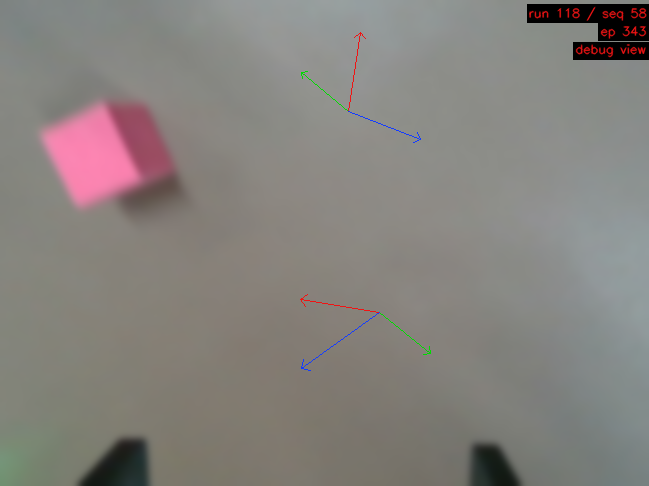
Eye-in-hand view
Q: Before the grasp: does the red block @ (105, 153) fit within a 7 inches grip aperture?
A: yes
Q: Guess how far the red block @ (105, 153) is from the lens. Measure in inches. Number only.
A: 15.9
